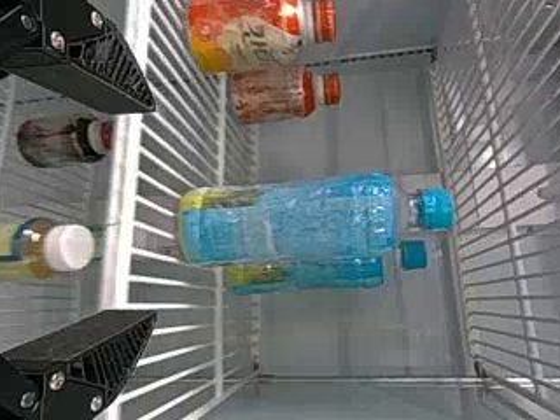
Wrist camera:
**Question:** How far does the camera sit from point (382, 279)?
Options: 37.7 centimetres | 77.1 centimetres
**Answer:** 37.7 centimetres

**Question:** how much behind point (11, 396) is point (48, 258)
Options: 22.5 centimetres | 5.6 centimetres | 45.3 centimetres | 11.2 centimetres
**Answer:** 22.5 centimetres

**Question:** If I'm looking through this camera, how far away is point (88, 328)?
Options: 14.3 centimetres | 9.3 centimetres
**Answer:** 14.3 centimetres

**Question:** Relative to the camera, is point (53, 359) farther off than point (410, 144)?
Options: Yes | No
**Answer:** No

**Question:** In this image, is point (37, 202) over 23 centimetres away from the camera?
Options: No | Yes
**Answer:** Yes

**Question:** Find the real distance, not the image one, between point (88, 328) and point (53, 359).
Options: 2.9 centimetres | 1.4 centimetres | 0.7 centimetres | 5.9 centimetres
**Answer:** 2.9 centimetres

